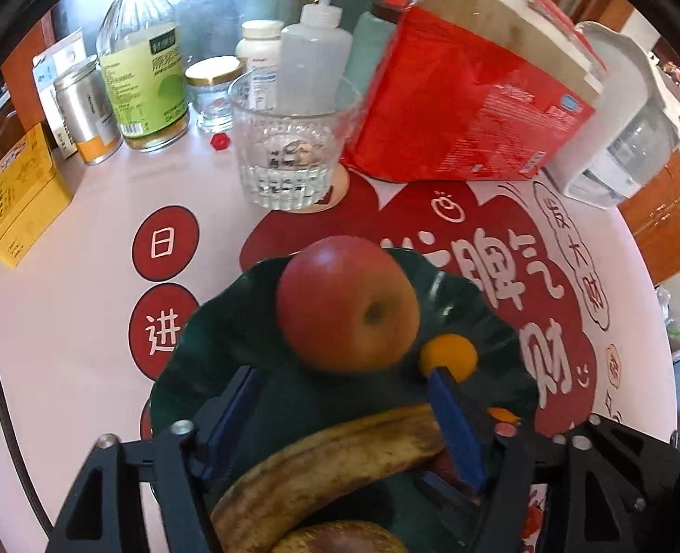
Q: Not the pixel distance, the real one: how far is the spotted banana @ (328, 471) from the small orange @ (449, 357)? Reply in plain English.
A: Looks like 9.1 cm.
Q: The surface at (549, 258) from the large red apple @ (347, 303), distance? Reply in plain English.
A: I get 27.4 cm.
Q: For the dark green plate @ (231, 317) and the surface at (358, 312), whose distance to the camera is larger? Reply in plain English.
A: The dark green plate @ (231, 317) is more distant.
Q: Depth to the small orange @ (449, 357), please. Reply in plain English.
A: 15.0 cm from the camera.
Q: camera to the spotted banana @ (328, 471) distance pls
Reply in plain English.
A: The spotted banana @ (328, 471) sits about 10.3 cm away.
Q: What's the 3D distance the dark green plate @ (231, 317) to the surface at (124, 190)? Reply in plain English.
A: About 17.0 cm apart.
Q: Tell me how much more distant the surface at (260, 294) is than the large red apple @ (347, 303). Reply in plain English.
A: 4.2 cm, approximately.
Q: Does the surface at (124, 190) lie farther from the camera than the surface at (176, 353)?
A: Yes
